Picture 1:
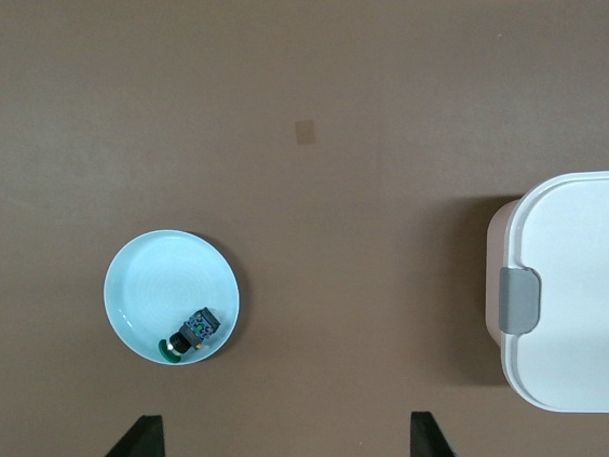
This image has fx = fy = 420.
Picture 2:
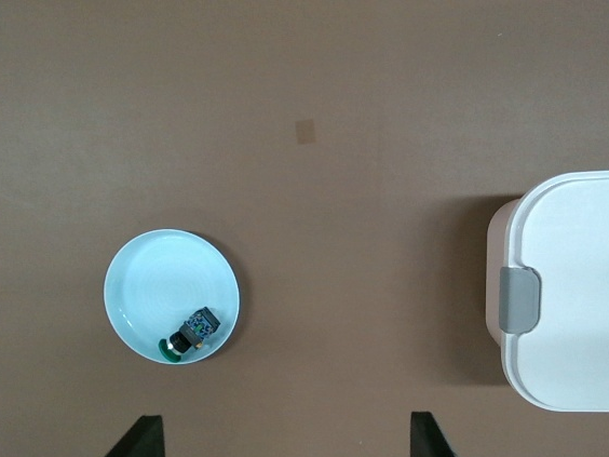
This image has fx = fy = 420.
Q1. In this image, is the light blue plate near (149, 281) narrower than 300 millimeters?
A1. Yes.

